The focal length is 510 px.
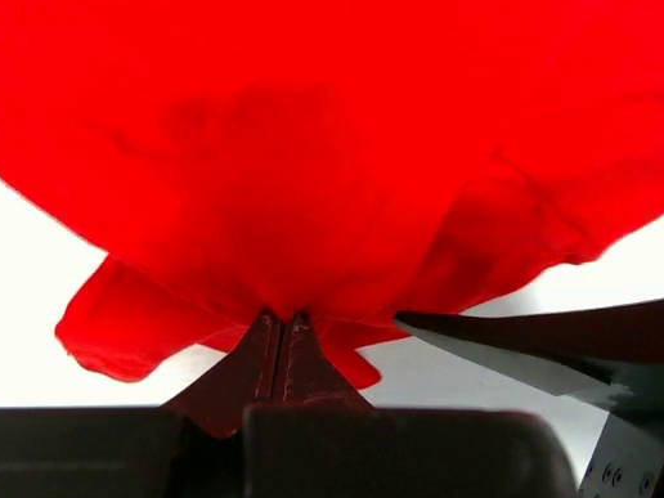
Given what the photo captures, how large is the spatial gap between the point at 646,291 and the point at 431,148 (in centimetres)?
14.1

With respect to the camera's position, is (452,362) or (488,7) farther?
(452,362)

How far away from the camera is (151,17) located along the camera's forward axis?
0.162 metres

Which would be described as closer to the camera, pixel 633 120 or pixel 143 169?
pixel 143 169

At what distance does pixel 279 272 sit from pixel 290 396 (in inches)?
3.84

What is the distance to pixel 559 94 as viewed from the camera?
0.188 metres

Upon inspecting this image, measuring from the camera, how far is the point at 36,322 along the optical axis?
199 millimetres

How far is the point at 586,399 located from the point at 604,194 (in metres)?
0.085

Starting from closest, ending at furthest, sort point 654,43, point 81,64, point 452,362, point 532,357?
1. point 532,357
2. point 81,64
3. point 654,43
4. point 452,362

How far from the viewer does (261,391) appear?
8.7cm

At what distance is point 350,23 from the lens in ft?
0.553

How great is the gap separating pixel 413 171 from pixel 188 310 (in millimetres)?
101

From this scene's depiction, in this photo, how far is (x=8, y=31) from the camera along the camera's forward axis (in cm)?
15.8

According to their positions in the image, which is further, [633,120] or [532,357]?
[633,120]

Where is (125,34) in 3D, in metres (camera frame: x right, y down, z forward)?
(-0.068, -0.070, 0.163)

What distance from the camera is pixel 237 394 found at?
0.084 meters

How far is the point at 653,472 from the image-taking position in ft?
0.433

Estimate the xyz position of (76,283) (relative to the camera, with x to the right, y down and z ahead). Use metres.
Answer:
(-0.102, 0.014, 0.195)

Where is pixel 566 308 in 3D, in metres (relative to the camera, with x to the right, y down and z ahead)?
(0.110, 0.028, 0.241)

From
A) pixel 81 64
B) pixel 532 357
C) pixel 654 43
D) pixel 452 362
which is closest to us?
pixel 532 357

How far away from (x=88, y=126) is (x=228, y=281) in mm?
72

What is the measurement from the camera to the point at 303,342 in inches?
4.48

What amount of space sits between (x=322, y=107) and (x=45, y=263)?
0.399 feet
